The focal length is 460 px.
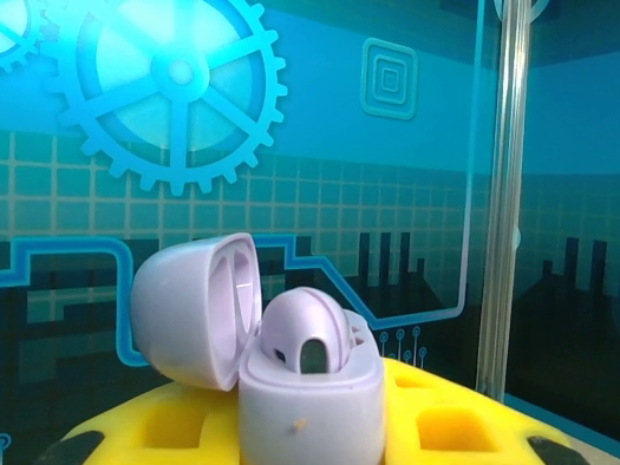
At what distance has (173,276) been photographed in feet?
0.211

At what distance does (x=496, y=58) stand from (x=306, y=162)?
45.7 centimetres

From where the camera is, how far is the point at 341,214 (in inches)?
26.98

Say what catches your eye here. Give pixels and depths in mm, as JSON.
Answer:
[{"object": "purple case", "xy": [310, 406], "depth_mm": 54}]

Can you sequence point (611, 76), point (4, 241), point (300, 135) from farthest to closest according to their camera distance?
point (611, 76)
point (300, 135)
point (4, 241)

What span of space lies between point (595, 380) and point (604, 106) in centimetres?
43.9

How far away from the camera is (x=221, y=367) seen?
0.064 m

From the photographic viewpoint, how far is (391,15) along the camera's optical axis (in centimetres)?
70.2

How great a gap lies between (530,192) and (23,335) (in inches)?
31.51

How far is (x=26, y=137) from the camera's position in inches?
18.07

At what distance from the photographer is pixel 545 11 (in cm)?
79.2

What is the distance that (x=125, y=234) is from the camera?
0.521 m

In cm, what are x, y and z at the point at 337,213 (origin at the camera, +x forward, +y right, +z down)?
(68.1, 4.0, -2.9)

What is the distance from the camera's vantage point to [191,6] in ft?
1.762

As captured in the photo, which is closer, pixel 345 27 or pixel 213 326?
pixel 213 326

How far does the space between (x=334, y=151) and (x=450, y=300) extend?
364mm

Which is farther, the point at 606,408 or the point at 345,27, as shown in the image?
the point at 606,408

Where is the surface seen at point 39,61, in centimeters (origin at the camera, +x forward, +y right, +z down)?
(45.8, -27.7, -17.4)
